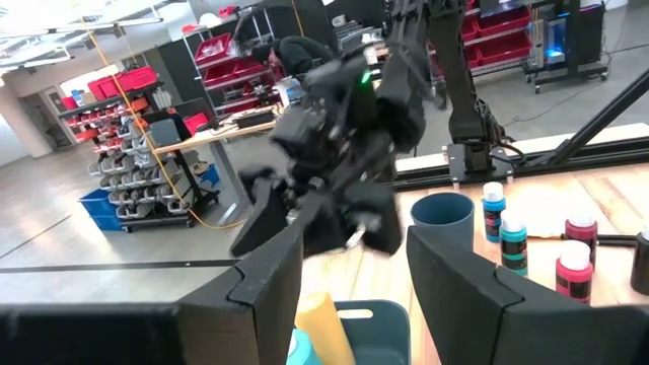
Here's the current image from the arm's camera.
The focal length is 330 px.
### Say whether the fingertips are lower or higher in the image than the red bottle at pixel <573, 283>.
higher

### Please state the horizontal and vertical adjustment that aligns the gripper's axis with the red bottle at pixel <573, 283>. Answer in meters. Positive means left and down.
(-0.264, 0.171)

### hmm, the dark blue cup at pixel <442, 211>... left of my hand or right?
right

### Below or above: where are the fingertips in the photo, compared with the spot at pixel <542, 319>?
above

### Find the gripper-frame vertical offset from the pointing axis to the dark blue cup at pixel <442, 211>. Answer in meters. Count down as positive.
0.146

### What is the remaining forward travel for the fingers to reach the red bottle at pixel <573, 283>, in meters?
0.207

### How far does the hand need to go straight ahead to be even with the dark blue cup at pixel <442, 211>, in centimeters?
34.6

